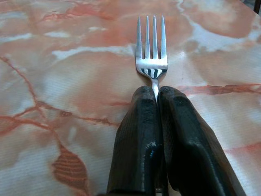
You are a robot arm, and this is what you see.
- distance from camera to the silver fork at <152, 63>: 12.8 centimetres
- closer: pixel <6, 44> or pixel <221, 131>: pixel <221, 131>
- pixel <134, 17> vs pixel <109, 74> nearer: pixel <109, 74>
- range to pixel <61, 88>: 11.6 centimetres
- pixel <62, 67> vs pixel <99, 25> nearer camera: pixel <62, 67>
- 3D dist pixel <99, 25> to the silver fork at <152, 63>: 7.1 centimetres
